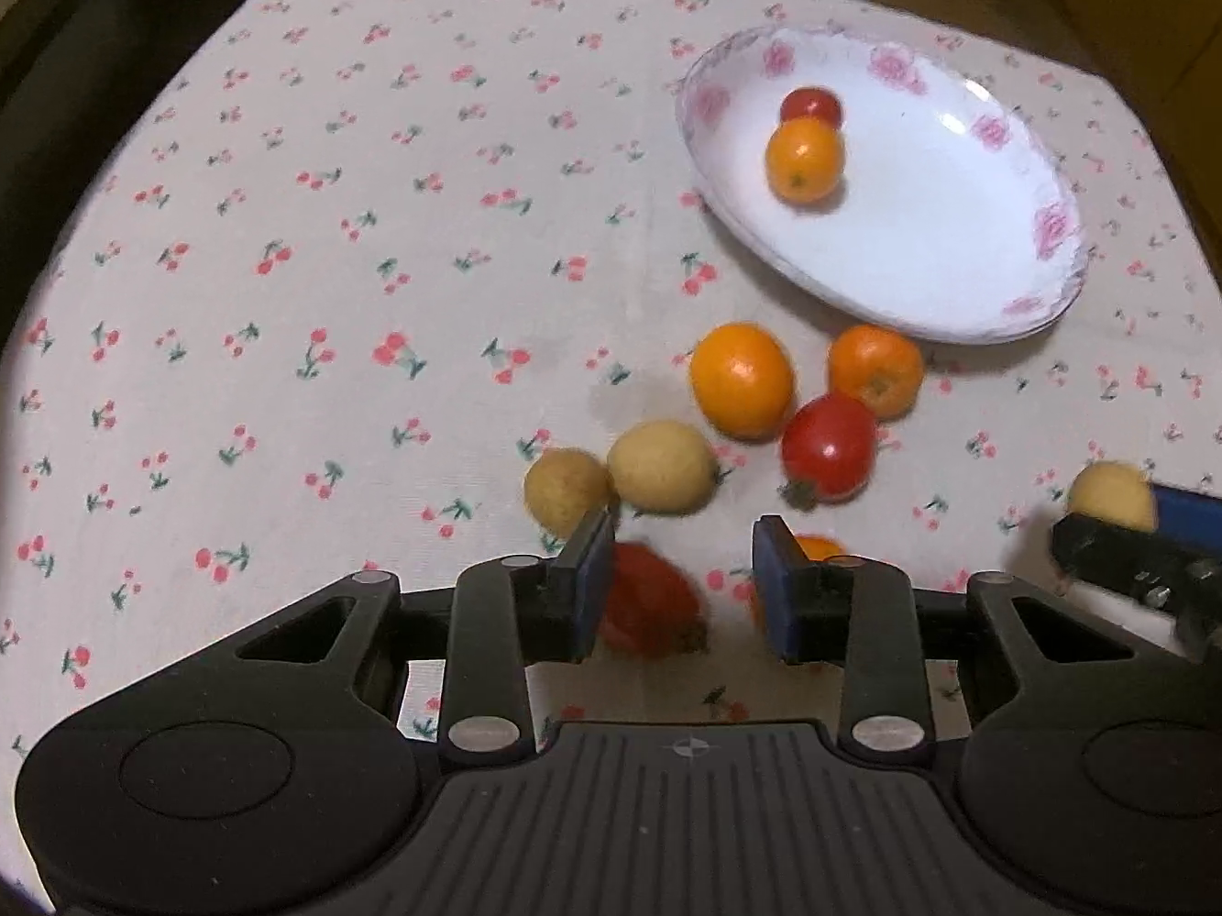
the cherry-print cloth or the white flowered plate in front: the cherry-print cloth
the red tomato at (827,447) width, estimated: 0.030 metres
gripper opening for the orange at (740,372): 0.032 metres
